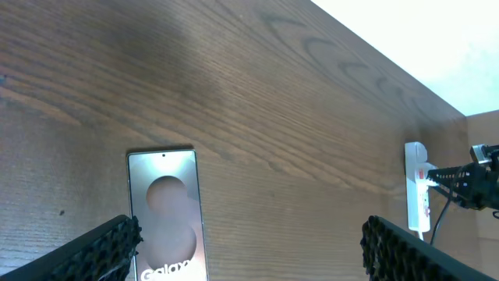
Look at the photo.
Input: How far would the fingers have to move in a straight line to touch the phone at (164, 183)?
Output: Distance from the fingertips to the phone: 21.6 cm.
